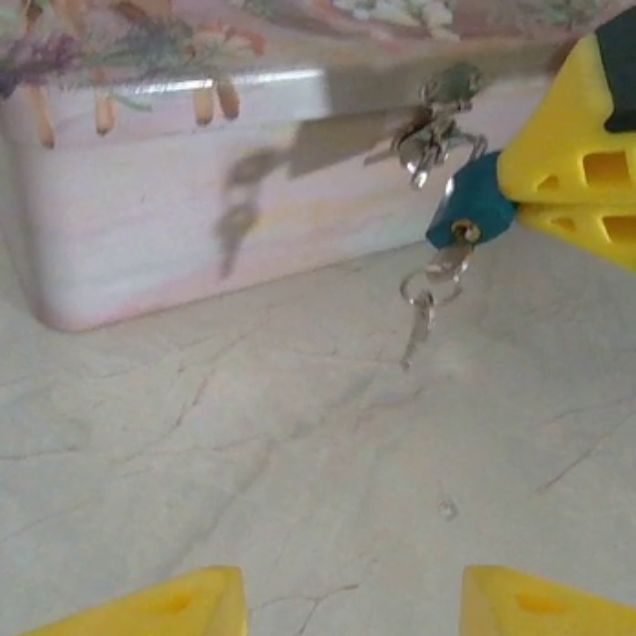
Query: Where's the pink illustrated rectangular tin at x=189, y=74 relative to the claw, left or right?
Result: left
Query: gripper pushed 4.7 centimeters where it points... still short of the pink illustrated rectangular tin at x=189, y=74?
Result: Yep.
